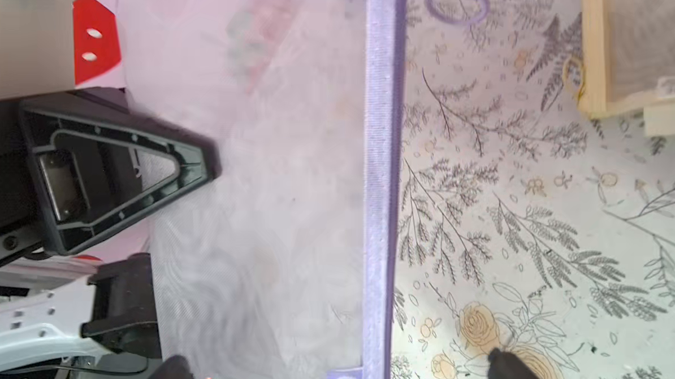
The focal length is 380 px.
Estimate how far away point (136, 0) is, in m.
0.132
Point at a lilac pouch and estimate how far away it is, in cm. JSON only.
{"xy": [260, 182], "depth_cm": 14.3}
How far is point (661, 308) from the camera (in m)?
0.202
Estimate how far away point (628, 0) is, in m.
0.256
